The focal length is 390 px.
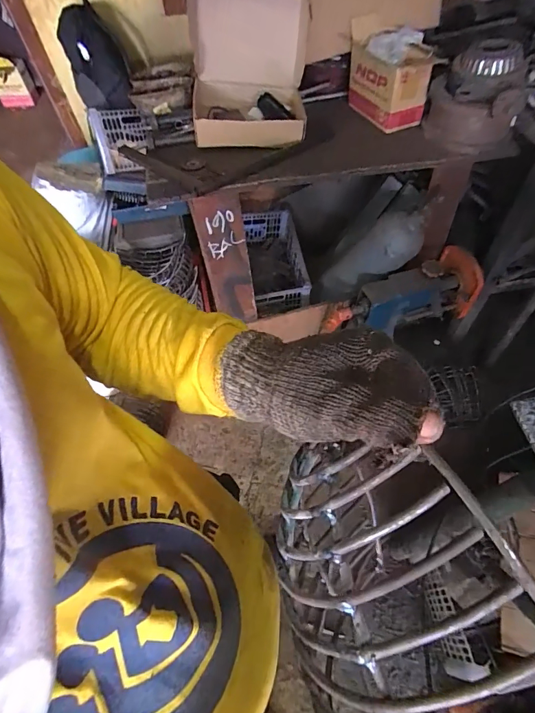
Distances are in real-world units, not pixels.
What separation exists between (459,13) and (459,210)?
64.4cm

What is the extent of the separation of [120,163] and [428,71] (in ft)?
3.315

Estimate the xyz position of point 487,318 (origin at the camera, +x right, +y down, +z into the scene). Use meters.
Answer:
(1.207, -0.206, 2.105)

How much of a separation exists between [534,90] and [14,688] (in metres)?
1.309

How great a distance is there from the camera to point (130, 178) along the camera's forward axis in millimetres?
1385

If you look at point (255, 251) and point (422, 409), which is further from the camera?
point (255, 251)

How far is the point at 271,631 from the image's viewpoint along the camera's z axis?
299 mm

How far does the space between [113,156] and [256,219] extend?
549mm

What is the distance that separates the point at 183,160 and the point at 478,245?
1050 mm

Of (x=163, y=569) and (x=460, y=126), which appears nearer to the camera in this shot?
(x=163, y=569)

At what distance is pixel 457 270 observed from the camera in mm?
1179

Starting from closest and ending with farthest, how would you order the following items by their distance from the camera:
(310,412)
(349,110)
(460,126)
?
(310,412) → (460,126) → (349,110)

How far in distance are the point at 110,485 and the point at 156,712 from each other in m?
0.122

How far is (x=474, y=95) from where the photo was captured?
91.8 centimetres

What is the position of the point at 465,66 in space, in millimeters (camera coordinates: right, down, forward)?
(480, -703, 936)

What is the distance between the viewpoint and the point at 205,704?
0.761ft

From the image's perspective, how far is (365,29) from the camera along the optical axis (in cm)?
106.3

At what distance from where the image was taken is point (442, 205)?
1.201 meters

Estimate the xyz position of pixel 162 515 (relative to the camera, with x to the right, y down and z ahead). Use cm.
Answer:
(-6.7, 10.1, 25.5)

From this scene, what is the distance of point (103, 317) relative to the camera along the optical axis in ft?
1.051

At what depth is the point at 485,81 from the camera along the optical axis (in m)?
0.919

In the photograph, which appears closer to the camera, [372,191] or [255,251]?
[372,191]

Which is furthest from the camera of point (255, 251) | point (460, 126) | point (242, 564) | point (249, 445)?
point (255, 251)
